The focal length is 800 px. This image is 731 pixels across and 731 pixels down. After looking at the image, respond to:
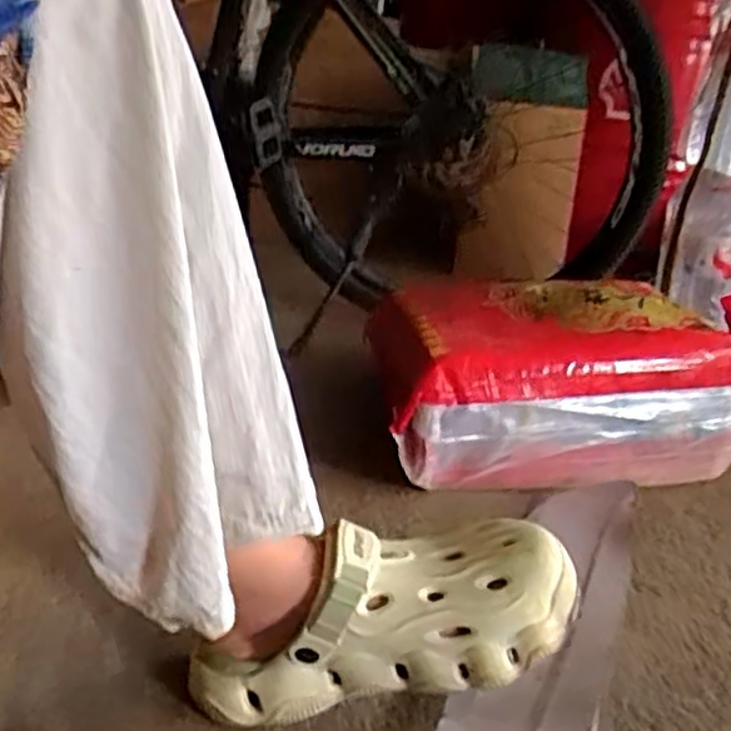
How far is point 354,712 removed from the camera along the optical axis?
56.2 cm

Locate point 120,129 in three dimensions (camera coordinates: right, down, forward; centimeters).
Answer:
(-9.3, -9.0, 31.5)

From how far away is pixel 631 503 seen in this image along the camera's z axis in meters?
0.83

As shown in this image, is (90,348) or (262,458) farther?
(262,458)

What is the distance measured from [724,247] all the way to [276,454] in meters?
1.02

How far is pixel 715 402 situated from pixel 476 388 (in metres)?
0.29

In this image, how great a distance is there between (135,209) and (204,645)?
0.33 meters

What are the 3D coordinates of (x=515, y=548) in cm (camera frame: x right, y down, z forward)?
(9.4, 11.5, 49.5)

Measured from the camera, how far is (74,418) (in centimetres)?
36.1

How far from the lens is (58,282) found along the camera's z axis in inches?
12.89

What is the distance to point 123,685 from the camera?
0.57m

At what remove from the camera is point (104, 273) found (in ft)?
1.09

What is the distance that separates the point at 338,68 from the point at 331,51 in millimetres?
25

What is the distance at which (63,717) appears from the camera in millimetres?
539

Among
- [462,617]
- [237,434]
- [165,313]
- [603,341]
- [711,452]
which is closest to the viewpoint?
[165,313]

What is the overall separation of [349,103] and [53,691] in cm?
90.1

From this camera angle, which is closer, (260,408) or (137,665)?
(260,408)

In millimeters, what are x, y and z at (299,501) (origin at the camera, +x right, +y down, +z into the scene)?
(-33, 69, 405)

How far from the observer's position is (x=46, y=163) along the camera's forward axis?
1.009 ft

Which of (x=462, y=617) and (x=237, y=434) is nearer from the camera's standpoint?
(x=237, y=434)

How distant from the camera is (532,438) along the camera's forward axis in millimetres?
867

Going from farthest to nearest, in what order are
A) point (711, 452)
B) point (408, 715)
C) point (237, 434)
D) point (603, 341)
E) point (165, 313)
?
1. point (711, 452)
2. point (603, 341)
3. point (408, 715)
4. point (237, 434)
5. point (165, 313)

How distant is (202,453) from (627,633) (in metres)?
0.44
